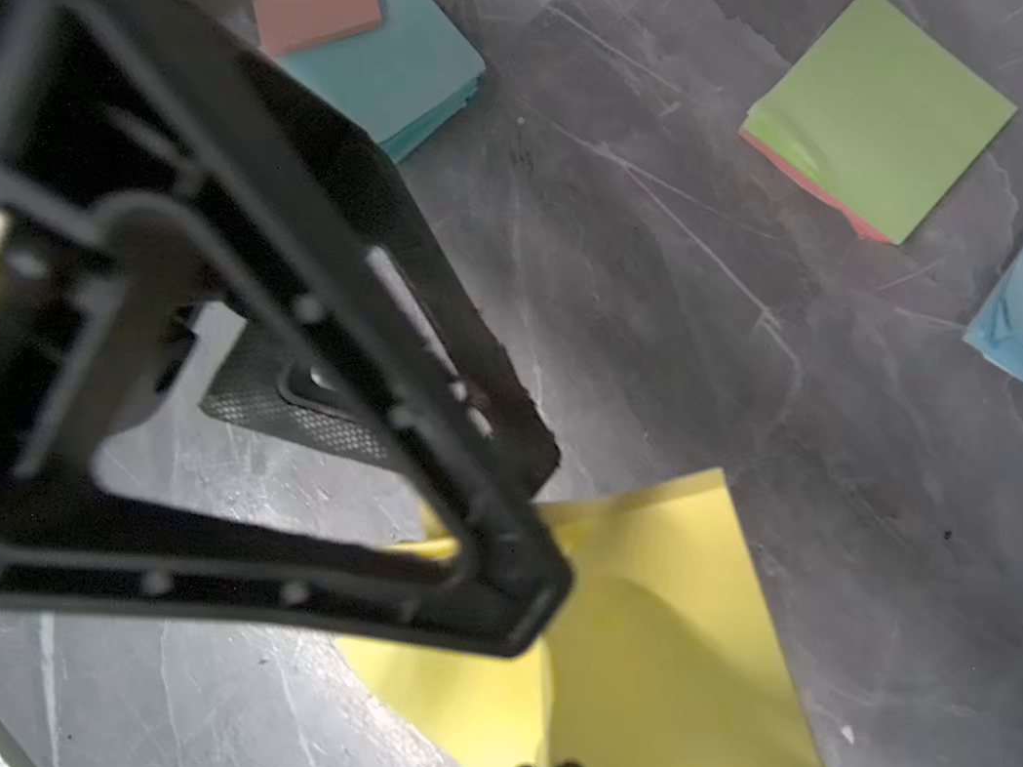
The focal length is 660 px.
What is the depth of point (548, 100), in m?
0.272
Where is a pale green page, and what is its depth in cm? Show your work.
Position in the image: (880, 116)
Edge pixels: (805, 56), (955, 180)
Span in the image = sqrt((955 - 805)**2 + (180 - 56)**2) = 195 px
Physical span ~ 7.3 cm
Distance = focal length * physical span / span in the image = 660 * 7.3 / 195 = 24.7 cm
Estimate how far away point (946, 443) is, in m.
0.249
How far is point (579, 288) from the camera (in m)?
0.264
